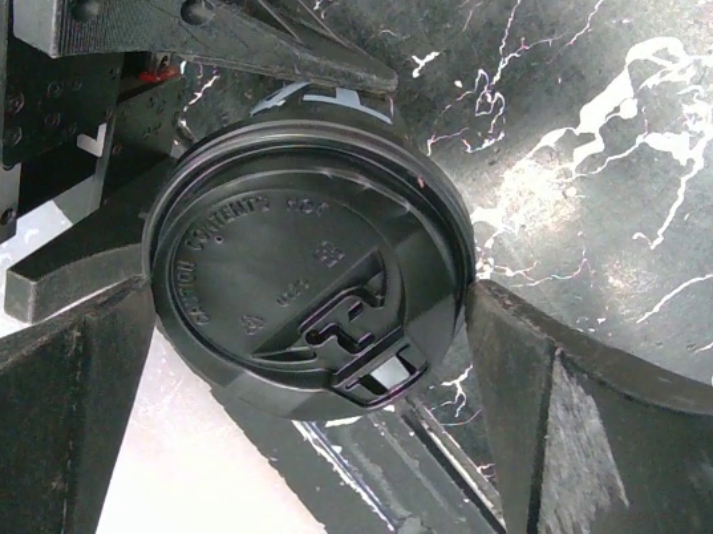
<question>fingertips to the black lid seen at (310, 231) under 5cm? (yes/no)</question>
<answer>Yes.</answer>
